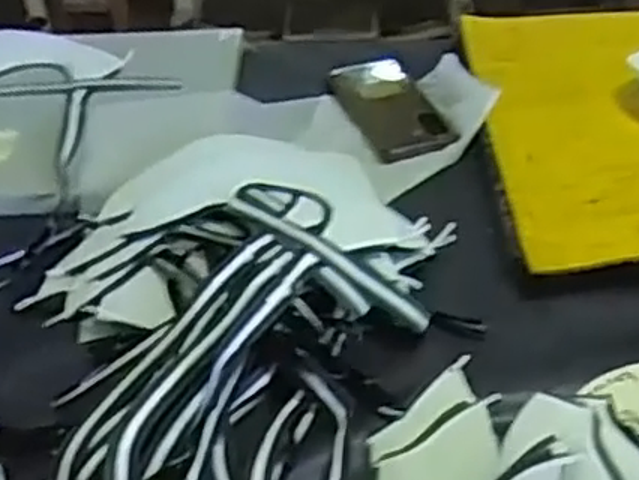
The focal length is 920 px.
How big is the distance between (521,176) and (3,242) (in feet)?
1.379

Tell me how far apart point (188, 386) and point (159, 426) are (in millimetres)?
33

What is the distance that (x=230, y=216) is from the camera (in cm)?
70.8

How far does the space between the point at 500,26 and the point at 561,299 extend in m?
0.360

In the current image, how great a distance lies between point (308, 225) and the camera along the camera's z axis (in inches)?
26.71

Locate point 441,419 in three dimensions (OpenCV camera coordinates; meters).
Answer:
(0.076, 0.111, 0.560)

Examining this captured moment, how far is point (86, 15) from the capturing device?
101.73 inches

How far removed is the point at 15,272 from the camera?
0.714 m

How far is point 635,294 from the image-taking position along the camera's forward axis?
647 mm

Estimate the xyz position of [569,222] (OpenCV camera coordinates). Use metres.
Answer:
(0.187, -0.013, 0.688)

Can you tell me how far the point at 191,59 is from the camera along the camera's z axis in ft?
3.148

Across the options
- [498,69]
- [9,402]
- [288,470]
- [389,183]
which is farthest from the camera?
[498,69]

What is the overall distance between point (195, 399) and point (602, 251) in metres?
0.306

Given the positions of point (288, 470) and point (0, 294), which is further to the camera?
point (0, 294)

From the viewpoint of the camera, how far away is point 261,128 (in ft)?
2.855

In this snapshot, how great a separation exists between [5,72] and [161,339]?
17.67 inches

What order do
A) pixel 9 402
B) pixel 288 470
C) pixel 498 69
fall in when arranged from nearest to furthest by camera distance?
pixel 288 470, pixel 9 402, pixel 498 69

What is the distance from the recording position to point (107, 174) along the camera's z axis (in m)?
0.799

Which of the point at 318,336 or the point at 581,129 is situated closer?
the point at 318,336

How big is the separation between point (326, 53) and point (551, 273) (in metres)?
0.425

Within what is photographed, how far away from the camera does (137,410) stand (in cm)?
55.2

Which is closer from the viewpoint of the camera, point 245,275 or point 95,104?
point 245,275

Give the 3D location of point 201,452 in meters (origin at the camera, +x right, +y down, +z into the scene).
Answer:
(-0.070, 0.127, 0.543)
